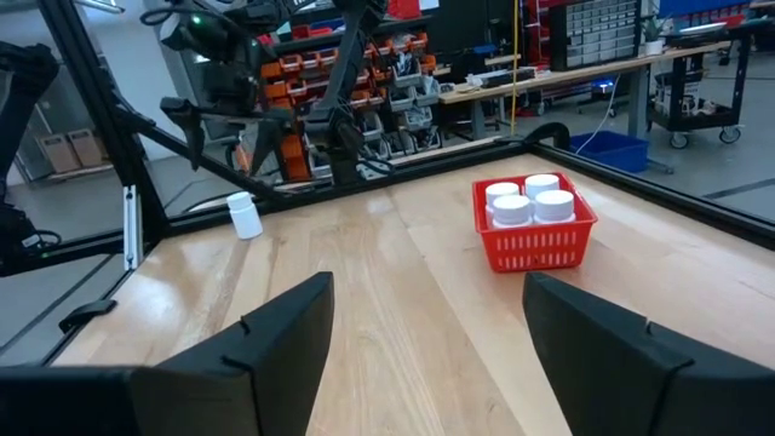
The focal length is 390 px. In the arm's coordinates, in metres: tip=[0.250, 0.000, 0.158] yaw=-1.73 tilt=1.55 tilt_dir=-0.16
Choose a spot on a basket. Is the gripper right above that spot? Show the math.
Basket: at (537, 247)
Spot straight below the gripper: below the image
Offset right in the image ≈ 0.113 m
Offset up in the image ≈ 0.259 m
Image right, in the arm's axes = (cos(yaw), sin(yaw)) = (cos(-1.73), sin(-1.73)) = (-0.159, -0.987)
Image up, in the arm's axes = (-sin(yaw), cos(yaw)) = (0.987, -0.159)
Move = offset right * image right + offset up * image up = 0.113 * (-0.159, -0.987) + 0.259 * (0.987, -0.159) = (0.238, -0.153) m
Goal = tip + move = (0.250, 0.000) + (0.238, -0.153) = (0.488, -0.153) m
Length of the move = sqrt(0.238^2 + (-0.153)^2) = 0.283 m
Lined up (within 0.02 m)? 0.283 >= 0.02, so no
